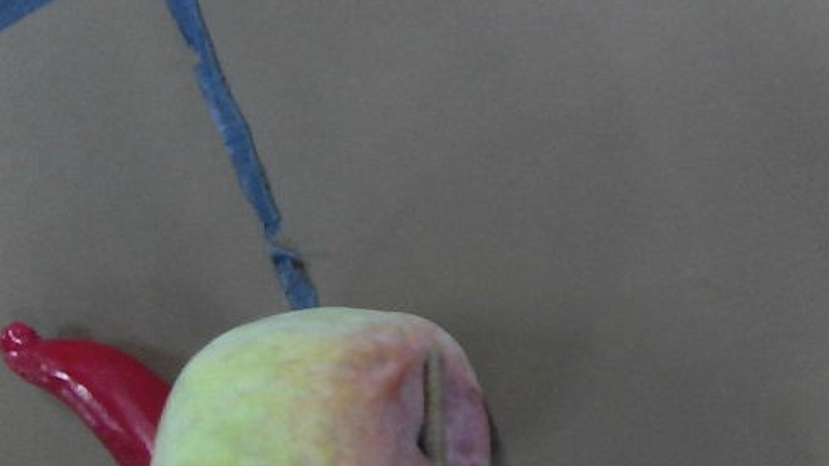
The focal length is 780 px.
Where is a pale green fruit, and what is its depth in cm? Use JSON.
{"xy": [302, 427], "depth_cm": 15.4}
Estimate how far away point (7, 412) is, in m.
0.251
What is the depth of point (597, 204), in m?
0.215
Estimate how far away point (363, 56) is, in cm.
22.9
